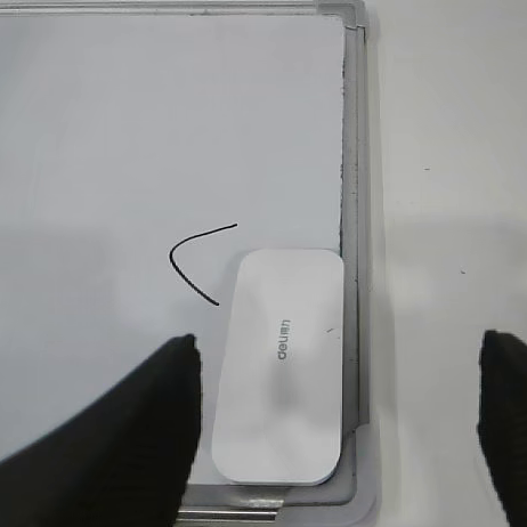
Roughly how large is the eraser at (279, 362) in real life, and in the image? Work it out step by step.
Real span: about 12.9 cm
Edge pixels: (275, 483), (283, 249)
Span in pixels = sqrt((283 - 275)^2 + (483 - 249)^2) = 234 px
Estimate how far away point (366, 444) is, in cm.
28.3
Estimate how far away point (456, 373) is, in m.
0.320
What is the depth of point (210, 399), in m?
0.299
